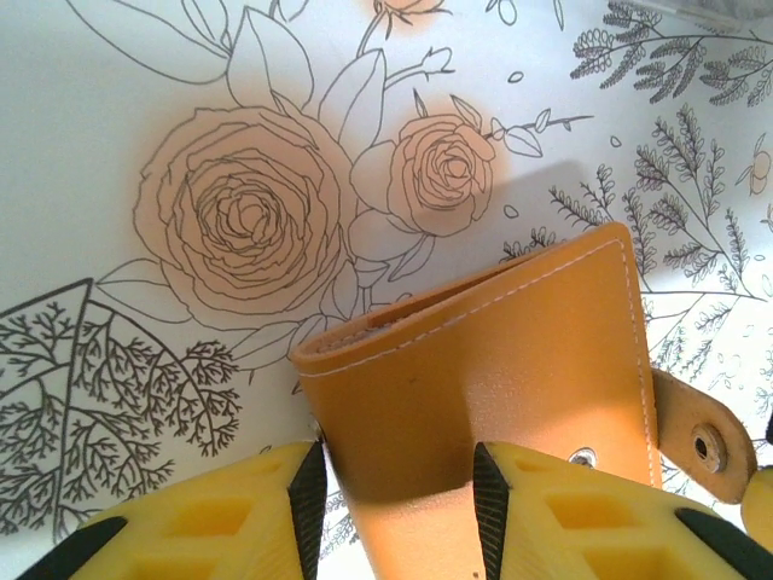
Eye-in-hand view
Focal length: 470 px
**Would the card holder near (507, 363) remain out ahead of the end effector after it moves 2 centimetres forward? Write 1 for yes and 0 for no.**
0

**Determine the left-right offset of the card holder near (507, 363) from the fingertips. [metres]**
0.022 metres to the right

